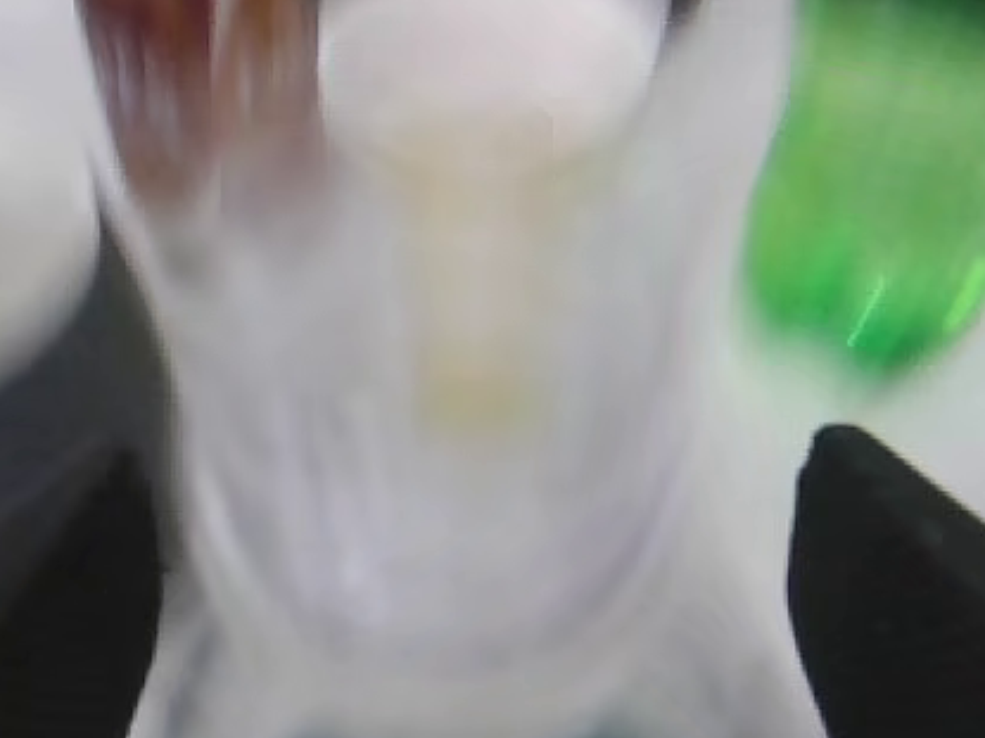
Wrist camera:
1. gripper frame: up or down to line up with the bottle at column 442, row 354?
down
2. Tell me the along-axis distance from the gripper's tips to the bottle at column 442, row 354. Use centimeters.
18.3 centimeters
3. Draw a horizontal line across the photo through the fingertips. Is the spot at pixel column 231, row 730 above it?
no
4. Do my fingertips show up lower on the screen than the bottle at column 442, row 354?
yes
